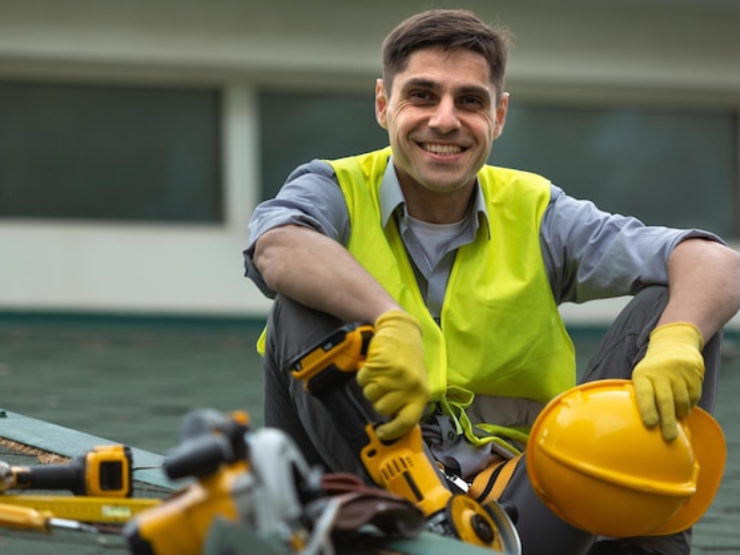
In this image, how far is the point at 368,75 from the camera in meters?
13.1

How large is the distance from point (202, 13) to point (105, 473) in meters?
9.02

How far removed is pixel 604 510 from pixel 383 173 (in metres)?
1.08

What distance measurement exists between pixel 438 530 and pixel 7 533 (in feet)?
2.57

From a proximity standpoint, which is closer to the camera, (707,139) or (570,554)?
(570,554)

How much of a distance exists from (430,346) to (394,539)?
892 millimetres

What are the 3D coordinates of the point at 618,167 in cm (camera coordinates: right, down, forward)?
(155, -69, 1407)

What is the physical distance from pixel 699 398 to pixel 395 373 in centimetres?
66

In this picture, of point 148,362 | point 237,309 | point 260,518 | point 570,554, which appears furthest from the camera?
point 237,309

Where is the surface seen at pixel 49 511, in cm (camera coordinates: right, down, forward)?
(-54, 40, 385)

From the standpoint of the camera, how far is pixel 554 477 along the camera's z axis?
411cm

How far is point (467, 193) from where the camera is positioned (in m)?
4.84

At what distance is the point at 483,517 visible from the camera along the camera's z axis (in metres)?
4.03

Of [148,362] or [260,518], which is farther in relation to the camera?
[148,362]

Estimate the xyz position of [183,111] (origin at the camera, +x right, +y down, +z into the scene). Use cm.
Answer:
(-107, -95, 1295)

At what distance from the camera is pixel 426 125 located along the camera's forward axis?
4660mm

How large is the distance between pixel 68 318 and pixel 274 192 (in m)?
1.59

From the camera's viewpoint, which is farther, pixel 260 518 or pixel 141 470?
pixel 141 470

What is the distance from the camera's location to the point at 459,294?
184 inches

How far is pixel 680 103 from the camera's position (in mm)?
14212

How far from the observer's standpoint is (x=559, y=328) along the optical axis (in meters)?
4.78

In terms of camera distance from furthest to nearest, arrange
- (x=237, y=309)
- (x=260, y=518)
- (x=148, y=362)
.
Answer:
1. (x=237, y=309)
2. (x=148, y=362)
3. (x=260, y=518)

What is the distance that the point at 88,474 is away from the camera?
156 inches
